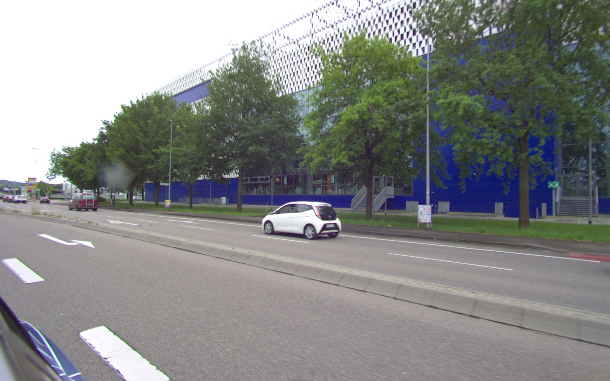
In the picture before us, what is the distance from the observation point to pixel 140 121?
43071 millimetres

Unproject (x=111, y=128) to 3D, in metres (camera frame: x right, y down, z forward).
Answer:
(-30.09, -9.48, 50.69)

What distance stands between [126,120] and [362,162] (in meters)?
36.4

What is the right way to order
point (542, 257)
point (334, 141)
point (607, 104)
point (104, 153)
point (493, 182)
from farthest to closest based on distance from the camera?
1. point (104, 153)
2. point (493, 182)
3. point (334, 141)
4. point (607, 104)
5. point (542, 257)

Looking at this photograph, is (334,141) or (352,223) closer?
(352,223)

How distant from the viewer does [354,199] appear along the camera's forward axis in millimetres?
35607

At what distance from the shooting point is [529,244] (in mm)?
11471

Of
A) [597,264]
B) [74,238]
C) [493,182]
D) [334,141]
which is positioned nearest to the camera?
[597,264]

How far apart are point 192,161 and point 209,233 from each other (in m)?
26.4

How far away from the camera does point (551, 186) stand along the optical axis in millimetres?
26080

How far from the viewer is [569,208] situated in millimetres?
31636

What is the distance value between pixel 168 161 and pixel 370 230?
29183 millimetres

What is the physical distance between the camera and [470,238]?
1317 centimetres

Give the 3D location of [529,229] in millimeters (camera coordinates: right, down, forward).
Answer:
(12025, 2026, 16649)

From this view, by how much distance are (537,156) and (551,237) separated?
6.49 meters

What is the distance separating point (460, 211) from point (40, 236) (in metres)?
32.7

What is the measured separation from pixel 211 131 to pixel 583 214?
36.2 metres

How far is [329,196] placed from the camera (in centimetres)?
4295

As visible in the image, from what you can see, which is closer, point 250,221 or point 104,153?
point 250,221

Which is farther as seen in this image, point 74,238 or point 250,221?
point 250,221

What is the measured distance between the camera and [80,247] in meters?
9.01

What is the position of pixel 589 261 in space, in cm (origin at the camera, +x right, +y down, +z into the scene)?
(778, 188, 852)

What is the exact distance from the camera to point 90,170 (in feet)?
191
